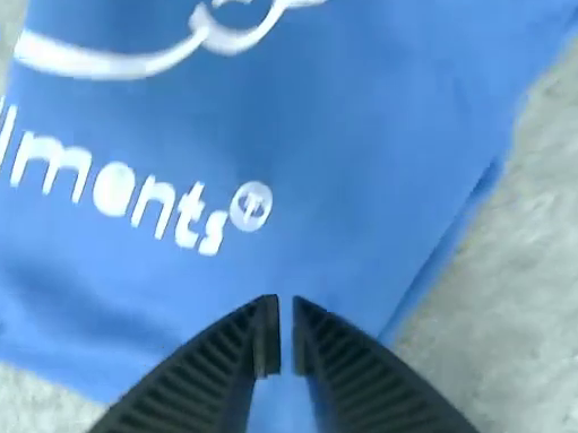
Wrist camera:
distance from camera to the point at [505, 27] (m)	0.15
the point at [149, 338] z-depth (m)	0.19
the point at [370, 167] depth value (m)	0.17
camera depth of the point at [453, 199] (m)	0.17
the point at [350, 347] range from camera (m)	0.11
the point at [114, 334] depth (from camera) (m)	0.19
